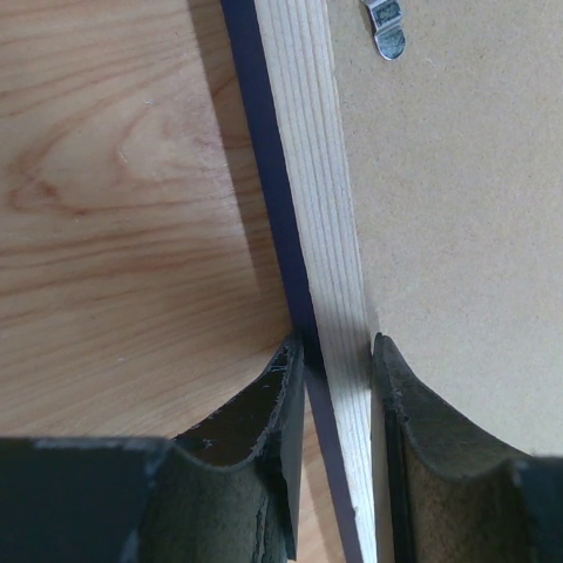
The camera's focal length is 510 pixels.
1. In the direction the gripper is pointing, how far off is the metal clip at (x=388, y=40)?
4.5 cm from the fingertips.
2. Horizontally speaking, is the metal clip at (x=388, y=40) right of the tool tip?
Yes
